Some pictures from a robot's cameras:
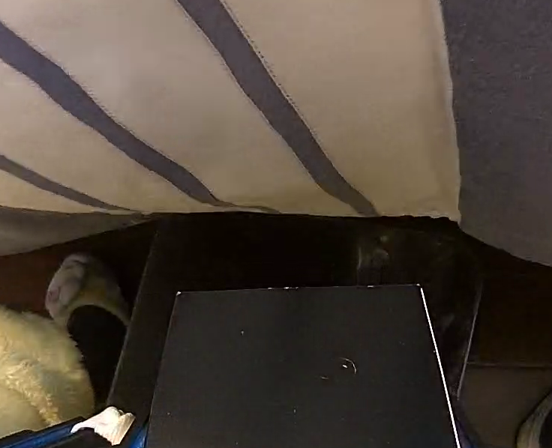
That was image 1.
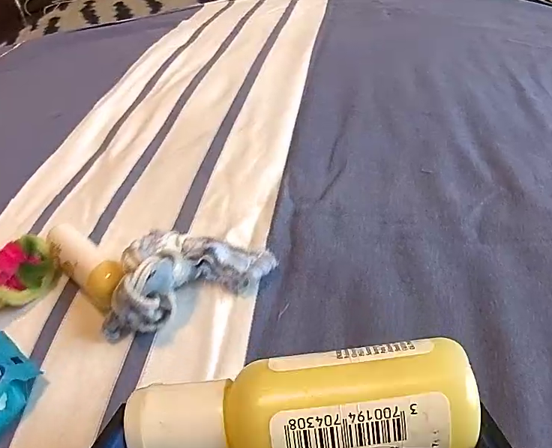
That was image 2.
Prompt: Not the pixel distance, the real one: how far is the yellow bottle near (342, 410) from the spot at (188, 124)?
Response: roughly 27.9 cm

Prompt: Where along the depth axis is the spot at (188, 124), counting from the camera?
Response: roughly 33.2 cm

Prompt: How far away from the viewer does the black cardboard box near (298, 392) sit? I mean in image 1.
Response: roughly 9.8 cm

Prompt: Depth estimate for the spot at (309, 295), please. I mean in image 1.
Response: roughly 12.2 cm

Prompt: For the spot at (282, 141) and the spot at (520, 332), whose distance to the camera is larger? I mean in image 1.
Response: the spot at (520, 332)

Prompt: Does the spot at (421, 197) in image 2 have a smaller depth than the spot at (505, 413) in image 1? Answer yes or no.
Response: yes

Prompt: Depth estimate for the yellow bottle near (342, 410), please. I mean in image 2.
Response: roughly 8.8 cm

